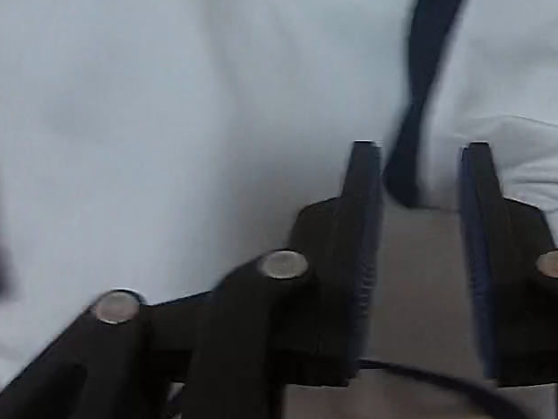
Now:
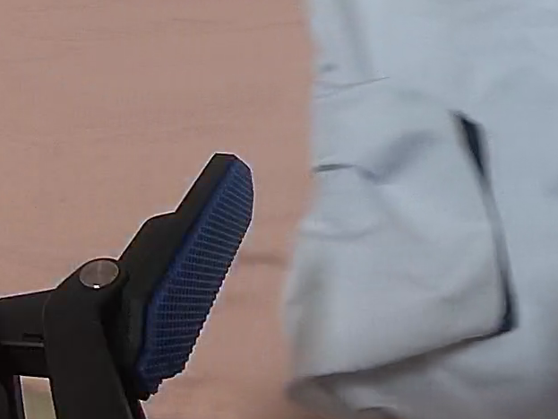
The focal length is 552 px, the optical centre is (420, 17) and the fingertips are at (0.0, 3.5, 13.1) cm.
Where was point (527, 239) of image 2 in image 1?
[25, 185]
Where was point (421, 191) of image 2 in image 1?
out of view
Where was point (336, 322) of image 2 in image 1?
out of view
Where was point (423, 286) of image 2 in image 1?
out of view
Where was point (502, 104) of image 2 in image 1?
[10, 6]
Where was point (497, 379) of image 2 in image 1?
[17, 350]
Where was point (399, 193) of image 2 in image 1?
out of view
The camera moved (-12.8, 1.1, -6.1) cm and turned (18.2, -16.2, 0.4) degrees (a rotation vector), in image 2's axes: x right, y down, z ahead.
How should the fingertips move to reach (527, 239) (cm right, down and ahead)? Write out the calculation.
Match in image 1: (25, 185)
Lens distortion: too large to triangulate
Estimated depth ≈ 19.9 cm
Right of the camera ≈ 4.2 cm
Down from the camera ≈ 8.6 cm
Offset = (right, down, depth) - fingertips = (4.2, 8.6, 19.9) - (0.0, 3.5, 13.1) = (4.2, 5.1, 6.8) cm
Between the fingers? no
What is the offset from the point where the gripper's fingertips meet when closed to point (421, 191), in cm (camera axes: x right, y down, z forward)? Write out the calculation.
Match in image 1: out of view, so can't triangulate
Estimated depth ≈ 18.7 cm
Right of the camera ≈ 0.0 cm
Down from the camera ≈ 6.1 cm
Offset = (right, down, depth) - fingertips = (0.0, 6.1, 18.7) - (0.0, 3.5, 13.1) = (0.0, 2.6, 5.6) cm
Between the fingers? no
